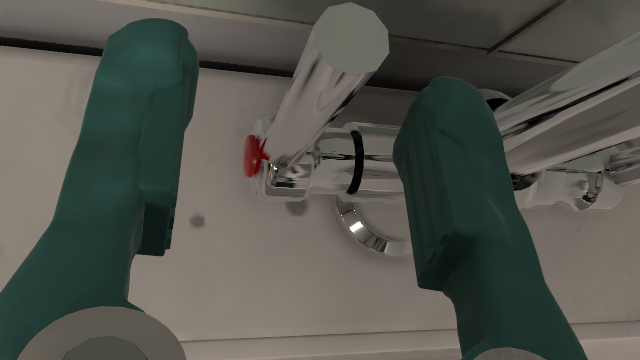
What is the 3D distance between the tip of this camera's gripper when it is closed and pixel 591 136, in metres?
0.07

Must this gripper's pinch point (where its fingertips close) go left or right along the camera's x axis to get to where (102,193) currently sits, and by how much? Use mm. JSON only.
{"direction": "left", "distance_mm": 26}

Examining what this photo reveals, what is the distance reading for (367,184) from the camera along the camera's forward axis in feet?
0.63

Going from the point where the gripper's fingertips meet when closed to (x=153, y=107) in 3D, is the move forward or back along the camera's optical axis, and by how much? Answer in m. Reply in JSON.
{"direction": "back", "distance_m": 0.026}

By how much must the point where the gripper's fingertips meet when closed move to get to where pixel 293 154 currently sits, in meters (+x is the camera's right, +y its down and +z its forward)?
(-0.004, 0.009, 0.045)

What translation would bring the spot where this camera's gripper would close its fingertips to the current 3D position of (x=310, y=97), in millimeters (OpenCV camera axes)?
(2, -1, 5)

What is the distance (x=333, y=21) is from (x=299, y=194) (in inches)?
3.28

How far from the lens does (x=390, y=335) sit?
248mm

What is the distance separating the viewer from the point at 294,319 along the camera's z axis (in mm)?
236

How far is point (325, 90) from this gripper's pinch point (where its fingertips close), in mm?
5

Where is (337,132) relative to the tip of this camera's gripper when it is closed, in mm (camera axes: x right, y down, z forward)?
(9, 1, 73)

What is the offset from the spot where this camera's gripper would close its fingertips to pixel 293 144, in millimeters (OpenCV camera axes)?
(-3, 7, 38)

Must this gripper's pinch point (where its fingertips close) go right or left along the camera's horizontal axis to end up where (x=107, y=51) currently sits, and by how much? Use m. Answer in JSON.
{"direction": "left", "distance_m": 0.032}

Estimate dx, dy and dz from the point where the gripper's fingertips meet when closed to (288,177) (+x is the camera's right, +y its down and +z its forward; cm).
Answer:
(-0.6, 1.5, 6.1)

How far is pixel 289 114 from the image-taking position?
0.473 feet

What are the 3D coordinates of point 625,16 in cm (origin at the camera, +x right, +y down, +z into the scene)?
(11.3, -6.0, 22.3)

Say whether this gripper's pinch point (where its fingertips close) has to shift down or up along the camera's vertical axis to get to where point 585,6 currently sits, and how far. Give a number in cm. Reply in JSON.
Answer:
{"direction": "up", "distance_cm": 4.5}

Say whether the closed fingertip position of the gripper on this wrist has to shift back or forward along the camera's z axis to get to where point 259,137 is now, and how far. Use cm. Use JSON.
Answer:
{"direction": "forward", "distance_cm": 6.5}
